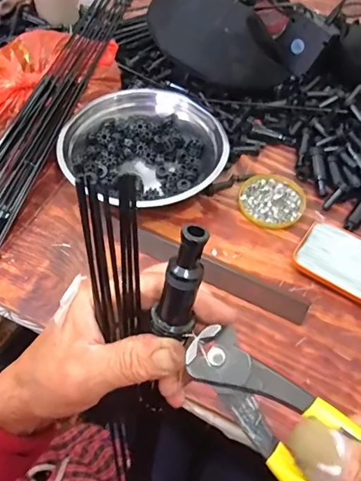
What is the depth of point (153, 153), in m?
0.538
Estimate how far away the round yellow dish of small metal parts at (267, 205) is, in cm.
55.9
